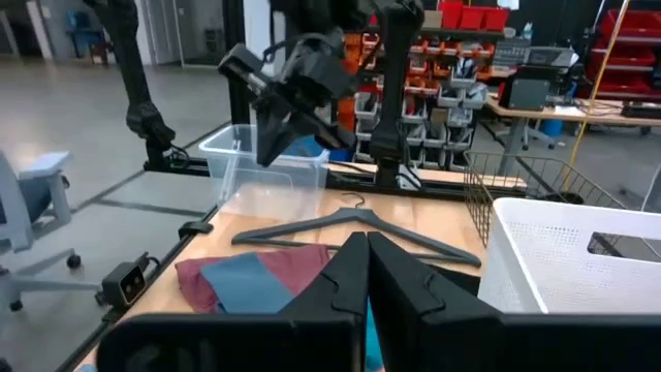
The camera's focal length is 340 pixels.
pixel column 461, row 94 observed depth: 2.3 meters
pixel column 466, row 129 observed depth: 2.4 meters
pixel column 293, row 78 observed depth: 0.4 meters
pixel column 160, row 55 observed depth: 5.6 meters
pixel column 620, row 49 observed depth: 4.1 meters
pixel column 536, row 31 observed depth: 4.5 meters
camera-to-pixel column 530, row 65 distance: 2.1 meters
